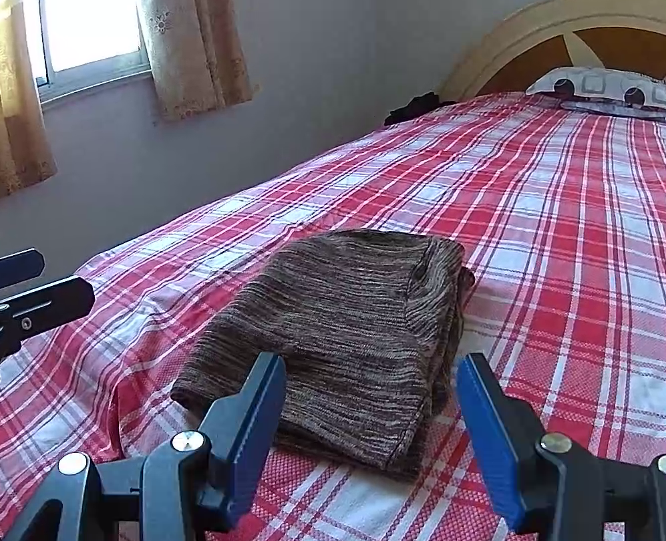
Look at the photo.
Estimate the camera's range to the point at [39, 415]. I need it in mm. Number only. 323
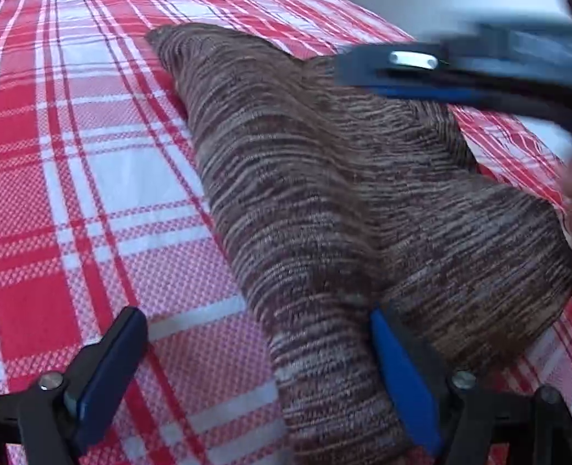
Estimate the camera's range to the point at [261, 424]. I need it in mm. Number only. 100
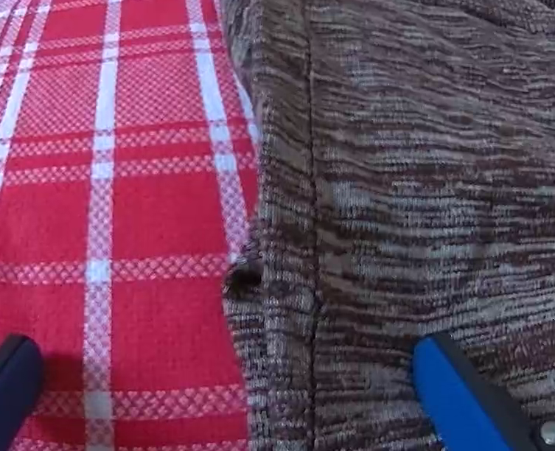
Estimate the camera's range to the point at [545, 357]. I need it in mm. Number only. 111
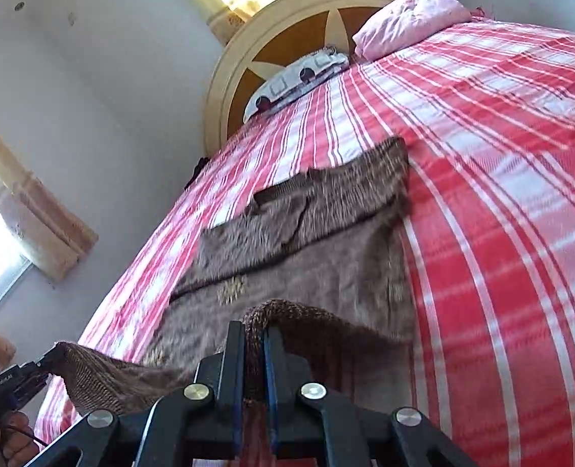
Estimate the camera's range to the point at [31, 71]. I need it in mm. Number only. 1466
